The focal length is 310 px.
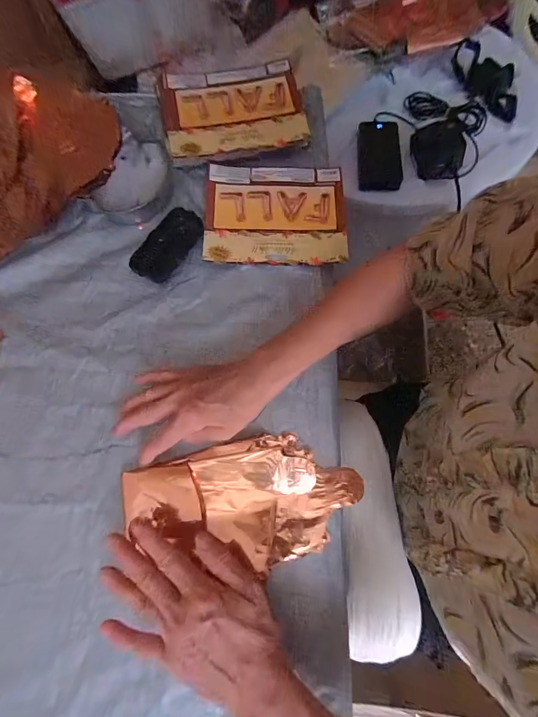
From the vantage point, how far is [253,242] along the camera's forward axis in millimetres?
429

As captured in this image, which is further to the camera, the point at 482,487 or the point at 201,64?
the point at 201,64

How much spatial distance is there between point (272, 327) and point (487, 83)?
71.3 centimetres

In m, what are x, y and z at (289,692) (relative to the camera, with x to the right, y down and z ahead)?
(0.016, 0.262, 0.238)

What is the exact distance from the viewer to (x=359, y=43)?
0.650 m

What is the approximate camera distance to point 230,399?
30.9 centimetres

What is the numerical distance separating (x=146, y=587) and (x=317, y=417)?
234mm

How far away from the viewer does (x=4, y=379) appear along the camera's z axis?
0.375 m

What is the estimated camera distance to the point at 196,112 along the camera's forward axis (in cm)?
46.9

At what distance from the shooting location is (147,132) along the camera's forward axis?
19.16 inches

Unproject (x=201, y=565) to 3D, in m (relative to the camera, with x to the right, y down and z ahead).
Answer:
(-0.061, 0.188, 0.278)

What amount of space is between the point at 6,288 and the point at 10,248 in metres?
0.065

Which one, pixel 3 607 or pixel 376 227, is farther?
pixel 376 227

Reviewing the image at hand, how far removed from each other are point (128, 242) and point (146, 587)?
414 mm

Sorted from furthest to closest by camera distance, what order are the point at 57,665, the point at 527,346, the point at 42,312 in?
1. the point at 42,312
2. the point at 57,665
3. the point at 527,346

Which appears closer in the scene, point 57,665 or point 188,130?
point 57,665

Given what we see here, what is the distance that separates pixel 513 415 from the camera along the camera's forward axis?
0.229m

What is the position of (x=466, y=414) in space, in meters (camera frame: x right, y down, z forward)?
(0.165, 0.047, 0.263)

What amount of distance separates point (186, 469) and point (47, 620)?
0.642 ft

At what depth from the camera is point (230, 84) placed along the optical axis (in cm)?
49.2

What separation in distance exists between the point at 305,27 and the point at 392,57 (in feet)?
0.635

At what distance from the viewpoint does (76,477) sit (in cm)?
34.4

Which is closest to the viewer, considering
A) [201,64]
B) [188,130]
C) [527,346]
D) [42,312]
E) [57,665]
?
[527,346]
